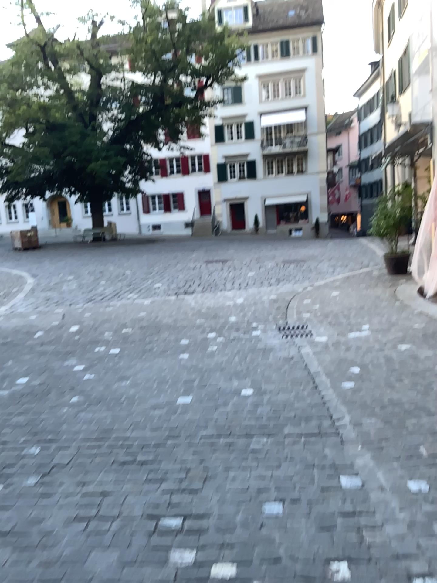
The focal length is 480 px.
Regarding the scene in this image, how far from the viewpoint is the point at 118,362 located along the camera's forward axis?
4.61 metres

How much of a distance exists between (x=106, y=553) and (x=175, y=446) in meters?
0.94

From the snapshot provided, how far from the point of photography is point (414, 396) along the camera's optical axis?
10.8 feet

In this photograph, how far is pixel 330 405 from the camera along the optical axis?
334 cm

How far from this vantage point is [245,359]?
4.53 meters

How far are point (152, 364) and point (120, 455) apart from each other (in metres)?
1.76

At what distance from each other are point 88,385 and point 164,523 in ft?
6.74

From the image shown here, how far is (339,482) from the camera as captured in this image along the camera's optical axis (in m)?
2.39

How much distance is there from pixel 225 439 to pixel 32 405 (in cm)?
158

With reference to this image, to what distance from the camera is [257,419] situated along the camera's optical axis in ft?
10.5

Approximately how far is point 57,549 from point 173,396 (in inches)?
68.5

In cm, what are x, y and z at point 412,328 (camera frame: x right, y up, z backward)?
(193, -42, -480)

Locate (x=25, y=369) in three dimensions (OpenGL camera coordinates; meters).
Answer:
(-1.78, -0.77, -4.47)

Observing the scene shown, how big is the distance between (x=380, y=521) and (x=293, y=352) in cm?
260

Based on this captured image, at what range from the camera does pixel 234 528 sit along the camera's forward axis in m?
2.07

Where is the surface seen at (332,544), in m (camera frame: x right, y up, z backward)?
(0.46, -1.04, -1.95)

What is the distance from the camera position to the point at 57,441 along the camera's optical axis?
299 centimetres

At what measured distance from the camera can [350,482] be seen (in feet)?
7.81
